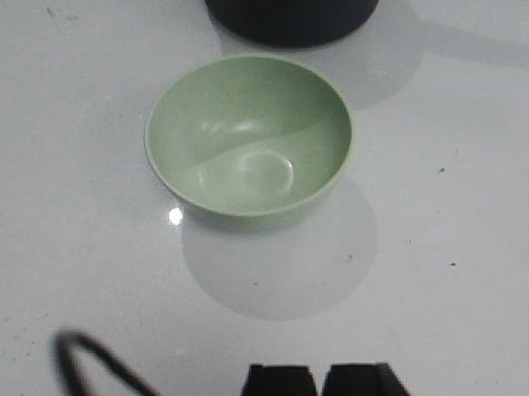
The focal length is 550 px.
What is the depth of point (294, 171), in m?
0.418
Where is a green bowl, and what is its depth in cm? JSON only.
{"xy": [249, 137], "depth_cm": 43.2}
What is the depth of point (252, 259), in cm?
38.1
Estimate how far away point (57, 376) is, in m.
0.339
